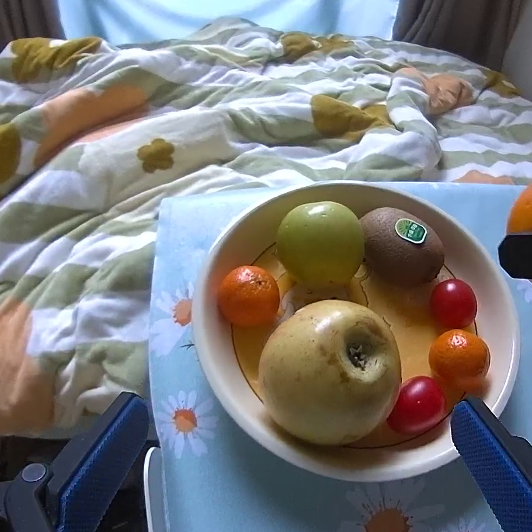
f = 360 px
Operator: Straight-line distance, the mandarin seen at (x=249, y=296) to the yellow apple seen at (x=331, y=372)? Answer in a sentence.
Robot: A straight line from the mandarin seen at (x=249, y=296) to the yellow apple seen at (x=331, y=372) would be 7.3 centimetres long.
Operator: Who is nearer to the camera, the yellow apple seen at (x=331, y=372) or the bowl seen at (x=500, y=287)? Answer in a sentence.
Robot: When the yellow apple seen at (x=331, y=372) and the bowl seen at (x=500, y=287) are compared by distance to the camera, the closer is the yellow apple.
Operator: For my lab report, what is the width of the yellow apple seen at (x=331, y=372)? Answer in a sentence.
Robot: A gripper closing on the yellow apple seen at (x=331, y=372) needs an opening of about 6.8 centimetres.
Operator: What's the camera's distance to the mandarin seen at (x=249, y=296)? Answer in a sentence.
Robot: The distance between the lens and the mandarin seen at (x=249, y=296) is 19.7 centimetres.
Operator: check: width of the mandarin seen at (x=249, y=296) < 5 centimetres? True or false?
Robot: True
